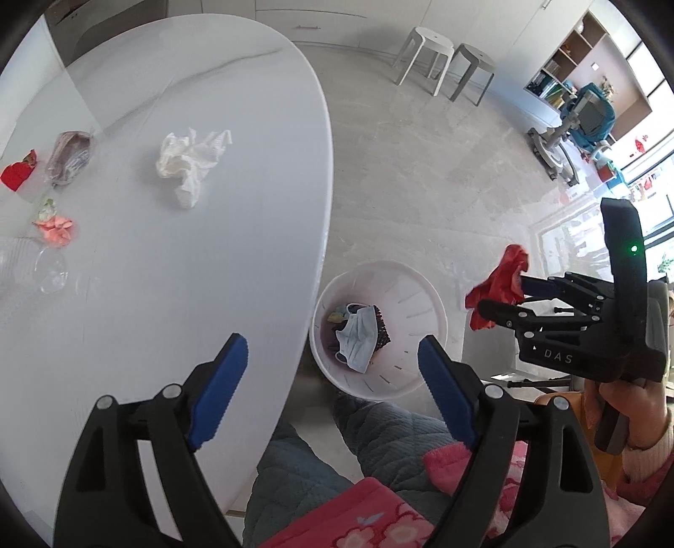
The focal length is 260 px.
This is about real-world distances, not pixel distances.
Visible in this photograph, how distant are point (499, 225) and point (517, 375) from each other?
803 millimetres

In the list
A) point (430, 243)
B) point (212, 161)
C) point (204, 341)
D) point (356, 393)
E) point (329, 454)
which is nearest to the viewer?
point (204, 341)

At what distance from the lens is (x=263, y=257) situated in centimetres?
19.8

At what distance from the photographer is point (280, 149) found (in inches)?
8.86

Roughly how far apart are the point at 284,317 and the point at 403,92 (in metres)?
1.738

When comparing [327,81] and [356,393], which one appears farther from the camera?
[327,81]

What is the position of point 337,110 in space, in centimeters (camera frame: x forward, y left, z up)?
(117.0, -4.2, 88.2)

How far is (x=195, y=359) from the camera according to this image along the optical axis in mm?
172

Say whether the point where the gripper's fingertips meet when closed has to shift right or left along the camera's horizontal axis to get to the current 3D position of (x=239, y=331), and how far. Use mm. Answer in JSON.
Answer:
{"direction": "left", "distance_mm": 68}

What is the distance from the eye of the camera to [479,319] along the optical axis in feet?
0.544

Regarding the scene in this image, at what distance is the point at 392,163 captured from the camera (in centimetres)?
112.2

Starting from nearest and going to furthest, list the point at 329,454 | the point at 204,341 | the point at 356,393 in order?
the point at 204,341, the point at 356,393, the point at 329,454

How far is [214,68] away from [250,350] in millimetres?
378

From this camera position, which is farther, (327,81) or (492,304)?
(327,81)

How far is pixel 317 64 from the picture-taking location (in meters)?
1.278

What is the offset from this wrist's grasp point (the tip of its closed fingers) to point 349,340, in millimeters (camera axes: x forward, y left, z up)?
(435, -47, -112)

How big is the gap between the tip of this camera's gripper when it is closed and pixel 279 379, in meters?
0.073

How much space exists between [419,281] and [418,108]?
139.9cm

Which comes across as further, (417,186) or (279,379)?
(417,186)

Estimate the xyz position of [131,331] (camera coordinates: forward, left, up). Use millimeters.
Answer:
(169, 171, -49)

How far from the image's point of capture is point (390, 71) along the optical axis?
1355mm

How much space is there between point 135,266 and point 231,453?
180mm

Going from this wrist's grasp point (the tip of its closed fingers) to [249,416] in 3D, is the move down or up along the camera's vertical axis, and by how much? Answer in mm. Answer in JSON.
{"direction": "down", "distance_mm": 72}

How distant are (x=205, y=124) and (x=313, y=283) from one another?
0.217 metres

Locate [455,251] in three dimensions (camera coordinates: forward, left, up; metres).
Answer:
(1.054, -0.567, 0.106)

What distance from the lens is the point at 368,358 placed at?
1.823 ft

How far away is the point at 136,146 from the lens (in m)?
0.210
